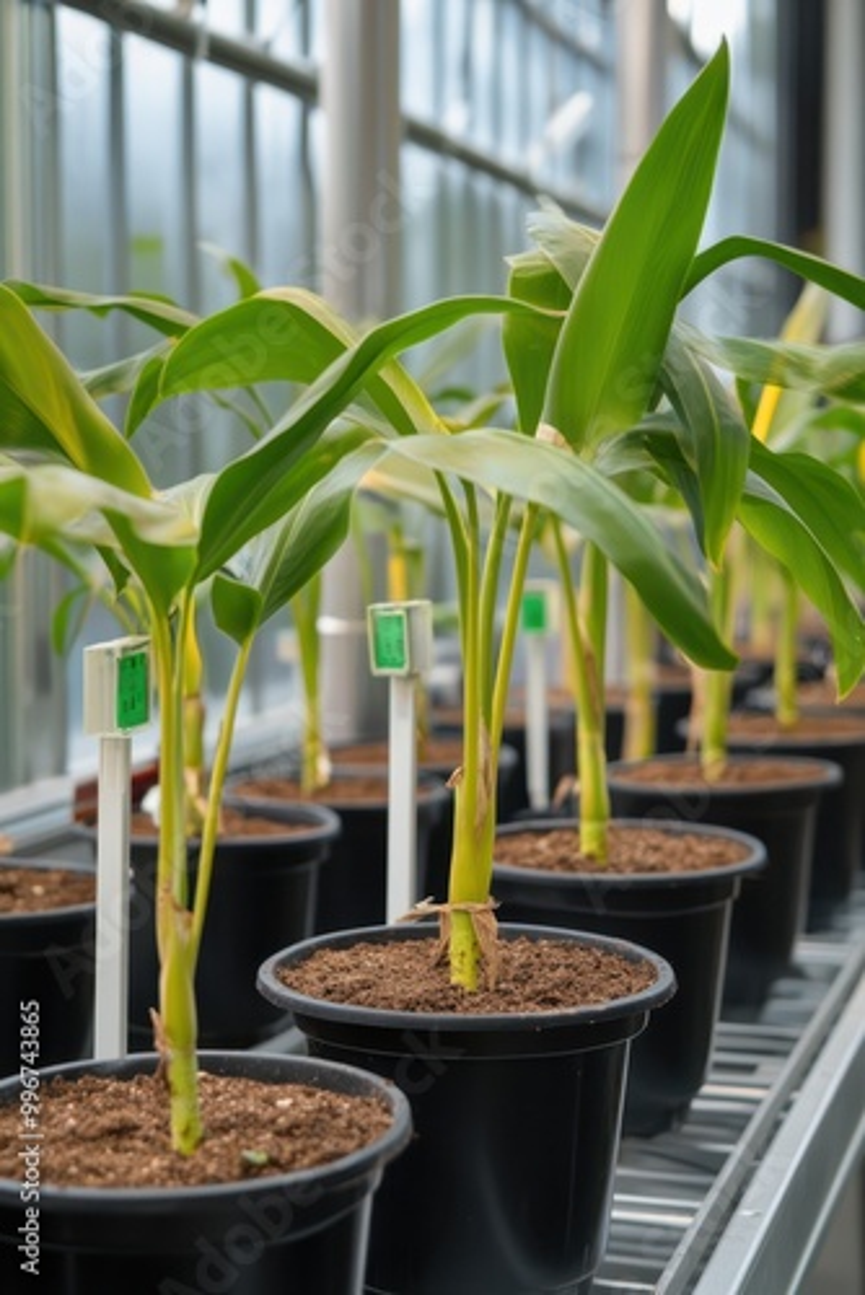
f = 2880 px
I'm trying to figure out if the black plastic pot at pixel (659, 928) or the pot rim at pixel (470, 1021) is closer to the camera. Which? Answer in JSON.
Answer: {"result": "pot rim"}
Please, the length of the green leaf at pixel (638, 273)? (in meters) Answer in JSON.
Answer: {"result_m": 0.25}
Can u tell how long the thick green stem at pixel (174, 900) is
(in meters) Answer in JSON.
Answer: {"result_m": 0.29}
